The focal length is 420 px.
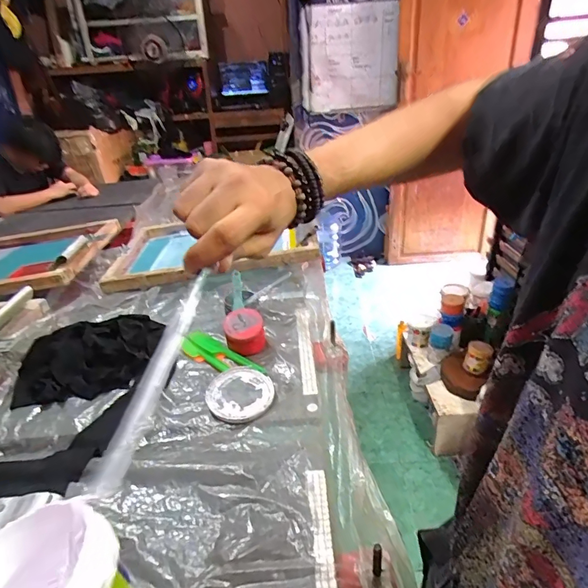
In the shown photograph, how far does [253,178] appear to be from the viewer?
1.068ft

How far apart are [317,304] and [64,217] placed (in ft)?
6.267

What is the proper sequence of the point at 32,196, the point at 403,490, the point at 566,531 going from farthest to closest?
the point at 32,196 → the point at 403,490 → the point at 566,531

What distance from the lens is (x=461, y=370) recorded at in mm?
1766

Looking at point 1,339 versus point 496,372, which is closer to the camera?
point 496,372

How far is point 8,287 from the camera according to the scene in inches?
50.58

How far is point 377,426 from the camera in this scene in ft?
6.192

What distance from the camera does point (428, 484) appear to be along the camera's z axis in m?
1.614

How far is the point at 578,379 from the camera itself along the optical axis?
220mm

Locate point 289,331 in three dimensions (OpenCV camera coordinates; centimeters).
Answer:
(-1.1, 9.3, 103.4)

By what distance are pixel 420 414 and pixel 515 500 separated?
5.845 feet

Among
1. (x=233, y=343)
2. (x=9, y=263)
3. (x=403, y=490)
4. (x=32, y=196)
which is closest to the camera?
(x=233, y=343)

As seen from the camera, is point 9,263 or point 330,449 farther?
point 9,263

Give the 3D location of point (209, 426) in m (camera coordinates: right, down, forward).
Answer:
(-0.160, 0.249, 0.790)

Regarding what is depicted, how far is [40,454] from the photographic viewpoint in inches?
30.20

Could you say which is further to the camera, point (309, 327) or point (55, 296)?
point (55, 296)

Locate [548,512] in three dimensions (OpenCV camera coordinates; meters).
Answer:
(0.139, 0.119, 0.228)

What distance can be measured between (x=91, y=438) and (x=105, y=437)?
3.5 centimetres

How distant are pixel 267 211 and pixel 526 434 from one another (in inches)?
9.04

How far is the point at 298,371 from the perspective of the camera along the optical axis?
90.8cm

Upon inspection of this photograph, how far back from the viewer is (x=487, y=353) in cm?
167.8

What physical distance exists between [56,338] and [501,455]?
3.290 feet

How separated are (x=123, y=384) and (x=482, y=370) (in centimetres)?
136.4
